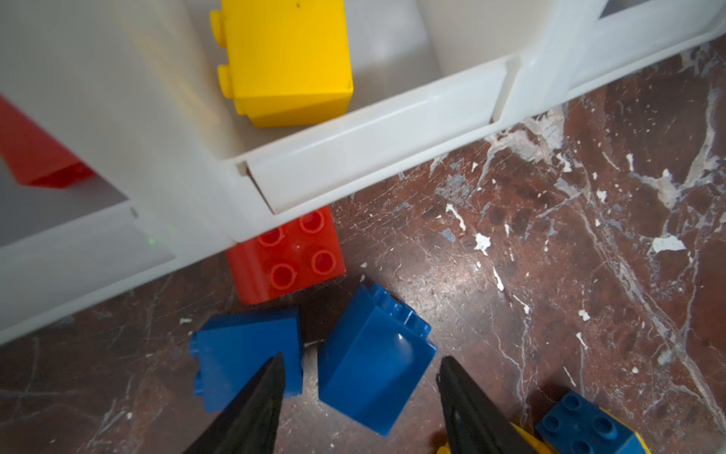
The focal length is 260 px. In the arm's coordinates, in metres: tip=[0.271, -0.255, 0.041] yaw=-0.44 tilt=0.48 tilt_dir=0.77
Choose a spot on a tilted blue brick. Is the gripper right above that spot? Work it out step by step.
Tilted blue brick: pixel (373, 354)
Spot straight below the gripper: (358, 369)
Gap right in the picture: about 0.005 m
Gap up in the picture: about 0.006 m
Picture right, in the arm's axes = (cos(yaw), sin(yaw)) = (cos(-0.44), sin(-0.44)) = (0.905, -0.426)
Picture up, in the arm's axes = (-sin(yaw), cos(yaw)) = (0.426, 0.905)
Move = gap right * picture right + gap up * picture up = 0.005 * (0.905, -0.426) + 0.006 * (0.426, 0.905) = (0.007, 0.003) m
Target = tip + move = (0.271, -0.255) + (0.007, 0.003) = (0.278, -0.252) m
Distance to move = sqrt(0.007^2 + 0.003^2) = 0.008 m
Lined up (within 0.02 m)? 0.008 < 0.02, so yes
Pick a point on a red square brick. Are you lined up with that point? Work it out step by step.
Red square brick: pixel (289, 256)
Spot straight below the gripper: (358, 369)
Gap right in the picture: about -0.026 m
Gap up in the picture: about 0.040 m
Picture right, in the arm's axes = (cos(yaw), sin(yaw)) = (cos(-0.44), sin(-0.44)) = (0.905, -0.426)
Picture up, in the arm's axes = (-sin(yaw), cos(yaw)) = (0.426, 0.905)
Move = gap right * picture right + gap up * picture up = -0.026 * (0.905, -0.426) + 0.040 * (0.426, 0.905) = (-0.006, 0.047) m
Target = tip + move = (0.271, -0.255) + (-0.006, 0.047) = (0.265, -0.208) m
Distance to move = sqrt((-0.006)^2 + 0.047^2) = 0.047 m
Lined up (within 0.02 m)? 0.047 >= 0.02, so no
